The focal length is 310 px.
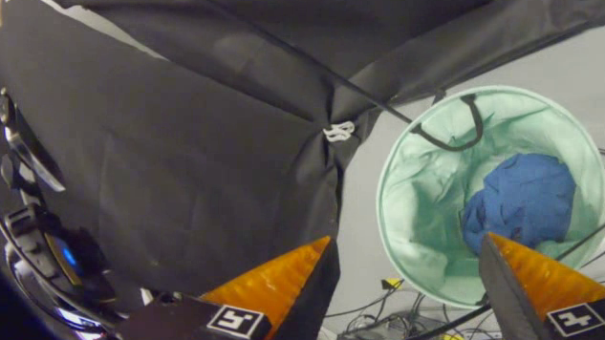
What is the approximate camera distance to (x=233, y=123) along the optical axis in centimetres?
109.1

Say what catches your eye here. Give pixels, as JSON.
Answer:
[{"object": "hamper", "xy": [416, 201]}, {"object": "blue garment", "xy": [522, 199]}]

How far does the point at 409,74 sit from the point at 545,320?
867 millimetres

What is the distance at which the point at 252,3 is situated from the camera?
2.162 feet

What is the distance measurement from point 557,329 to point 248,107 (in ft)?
3.73

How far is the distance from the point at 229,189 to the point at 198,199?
0.13 m

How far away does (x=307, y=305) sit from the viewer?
4.51 inches

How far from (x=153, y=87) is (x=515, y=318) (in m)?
1.10

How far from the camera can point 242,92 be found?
3.612 ft

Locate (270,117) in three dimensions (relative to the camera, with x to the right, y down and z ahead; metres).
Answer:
(-0.125, -0.215, 1.150)

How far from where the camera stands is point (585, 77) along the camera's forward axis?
47.6 centimetres

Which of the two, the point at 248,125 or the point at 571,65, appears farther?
the point at 248,125

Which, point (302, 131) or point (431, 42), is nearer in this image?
point (431, 42)

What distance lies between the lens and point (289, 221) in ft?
3.90

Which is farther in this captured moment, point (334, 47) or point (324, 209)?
point (324, 209)

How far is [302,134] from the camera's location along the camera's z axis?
1.20 m

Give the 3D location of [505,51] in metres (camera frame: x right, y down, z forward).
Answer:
(0.485, -0.330, 0.578)

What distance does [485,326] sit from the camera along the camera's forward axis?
58.0 cm
